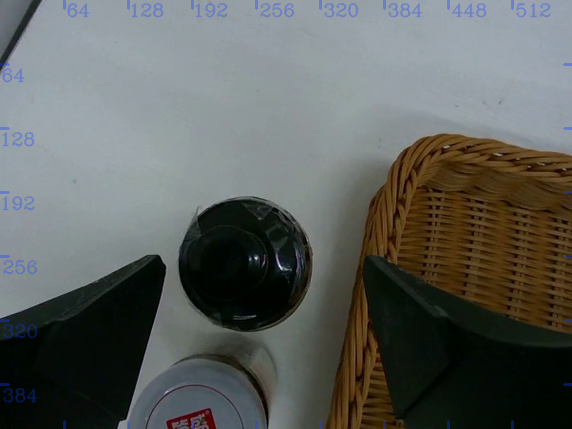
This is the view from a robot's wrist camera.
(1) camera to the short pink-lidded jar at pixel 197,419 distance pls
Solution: roughly 15.7 centimeters
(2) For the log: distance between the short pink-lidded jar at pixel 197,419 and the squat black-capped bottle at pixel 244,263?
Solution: roughly 8.0 centimeters
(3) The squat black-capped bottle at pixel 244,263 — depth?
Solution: roughly 13.0 centimeters
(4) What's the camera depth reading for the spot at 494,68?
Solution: roughly 28.4 centimeters
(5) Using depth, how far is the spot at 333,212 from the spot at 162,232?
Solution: roughly 12.5 centimeters
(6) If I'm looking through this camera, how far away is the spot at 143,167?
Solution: roughly 27.7 centimeters
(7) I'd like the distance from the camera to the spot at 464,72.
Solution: roughly 28.4 centimeters
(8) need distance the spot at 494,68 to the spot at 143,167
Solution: roughly 27.5 centimeters
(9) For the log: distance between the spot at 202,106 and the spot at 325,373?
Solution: roughly 21.4 centimeters
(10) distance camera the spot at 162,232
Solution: roughly 26.8 centimeters
